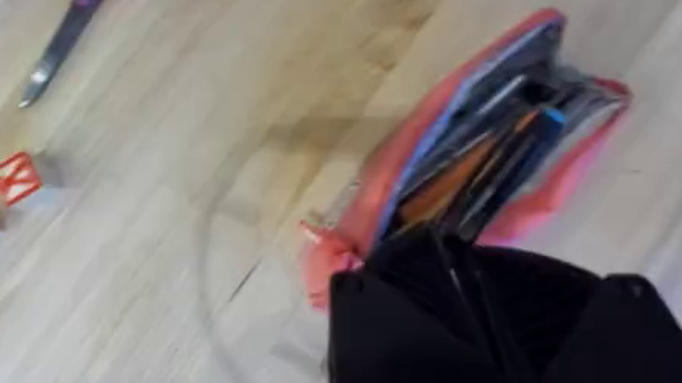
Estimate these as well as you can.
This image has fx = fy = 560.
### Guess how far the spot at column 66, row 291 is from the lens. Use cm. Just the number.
40.3

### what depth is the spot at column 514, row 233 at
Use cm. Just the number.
32.3

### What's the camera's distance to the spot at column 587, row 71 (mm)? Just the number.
408

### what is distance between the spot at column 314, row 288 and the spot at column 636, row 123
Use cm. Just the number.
25.4

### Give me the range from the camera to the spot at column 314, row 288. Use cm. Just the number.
35.5

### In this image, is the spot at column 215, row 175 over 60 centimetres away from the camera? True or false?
false

